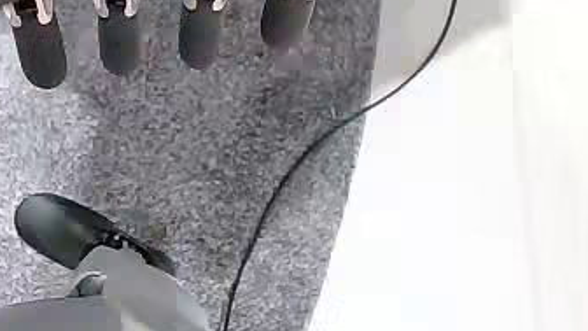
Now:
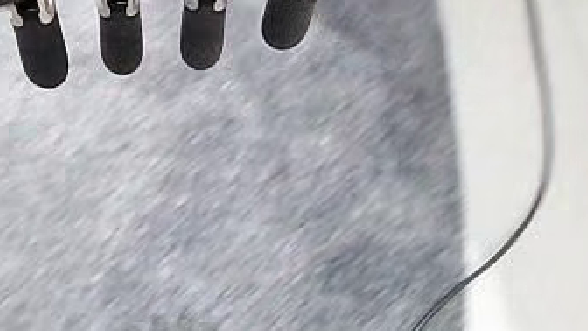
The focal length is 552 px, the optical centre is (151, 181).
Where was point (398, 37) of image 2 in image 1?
out of view
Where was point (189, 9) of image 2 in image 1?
on the gripper
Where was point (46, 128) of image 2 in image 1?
out of view
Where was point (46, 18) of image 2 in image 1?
on the gripper
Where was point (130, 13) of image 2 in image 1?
on the gripper
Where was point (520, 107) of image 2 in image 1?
out of view
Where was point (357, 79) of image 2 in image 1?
out of view
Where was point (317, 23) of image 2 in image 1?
out of view
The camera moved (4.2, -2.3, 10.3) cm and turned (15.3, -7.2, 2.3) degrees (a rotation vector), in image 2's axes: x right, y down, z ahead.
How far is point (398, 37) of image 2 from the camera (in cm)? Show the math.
In image 1: out of view, so can't triangulate
Estimated depth ≈ 69.2 cm
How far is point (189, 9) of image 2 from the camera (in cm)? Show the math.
In image 1: it moves with the camera, so can't triangulate
Estimated depth ≈ 16.9 cm
